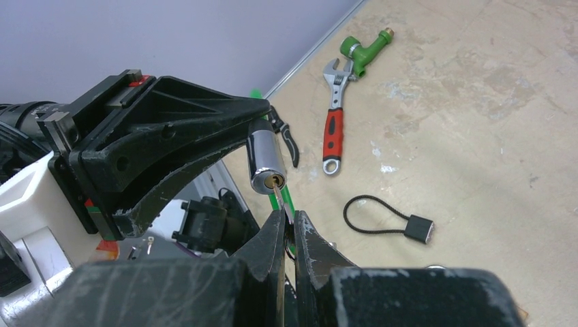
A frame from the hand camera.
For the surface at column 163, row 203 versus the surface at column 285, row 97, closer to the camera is the surface at column 163, row 203.
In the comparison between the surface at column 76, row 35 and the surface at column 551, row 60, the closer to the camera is the surface at column 551, row 60.
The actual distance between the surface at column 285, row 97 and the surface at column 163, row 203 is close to 52 cm.
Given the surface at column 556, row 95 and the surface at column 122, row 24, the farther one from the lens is the surface at column 122, row 24.
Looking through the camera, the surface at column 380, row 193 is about 48 cm away.
